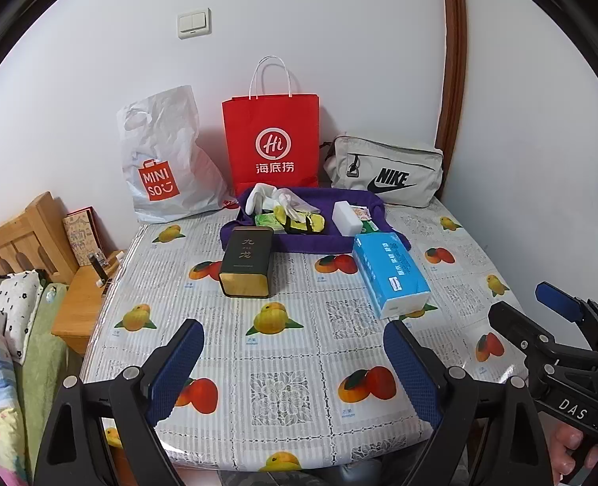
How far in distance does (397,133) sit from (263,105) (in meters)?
0.470

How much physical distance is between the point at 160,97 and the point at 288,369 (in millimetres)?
538

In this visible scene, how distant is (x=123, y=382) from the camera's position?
5.8cm

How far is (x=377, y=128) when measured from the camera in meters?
0.698

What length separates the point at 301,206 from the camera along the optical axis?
22.19 inches

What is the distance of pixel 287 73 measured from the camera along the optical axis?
0.550 m

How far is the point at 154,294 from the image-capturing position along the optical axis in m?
0.396

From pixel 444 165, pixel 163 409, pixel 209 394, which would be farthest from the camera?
pixel 444 165

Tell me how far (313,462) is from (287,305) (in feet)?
0.824

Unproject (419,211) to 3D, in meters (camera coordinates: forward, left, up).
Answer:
(0.639, -0.350, 0.095)

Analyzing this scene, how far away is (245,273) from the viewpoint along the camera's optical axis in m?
0.364

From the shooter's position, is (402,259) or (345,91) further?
(345,91)

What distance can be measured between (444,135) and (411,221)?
419 mm

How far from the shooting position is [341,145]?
623 mm

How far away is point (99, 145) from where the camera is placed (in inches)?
20.77

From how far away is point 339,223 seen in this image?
529 mm

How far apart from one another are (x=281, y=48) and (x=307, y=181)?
15.57 inches

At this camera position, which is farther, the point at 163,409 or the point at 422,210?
the point at 422,210

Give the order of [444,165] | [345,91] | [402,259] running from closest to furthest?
[402,259] → [345,91] → [444,165]

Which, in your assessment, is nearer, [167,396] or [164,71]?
[167,396]

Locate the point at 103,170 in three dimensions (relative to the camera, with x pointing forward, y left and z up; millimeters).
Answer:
(578, 639, 249)

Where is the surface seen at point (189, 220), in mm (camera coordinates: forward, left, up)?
(577, 281, 60)

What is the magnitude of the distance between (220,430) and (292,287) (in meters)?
0.265
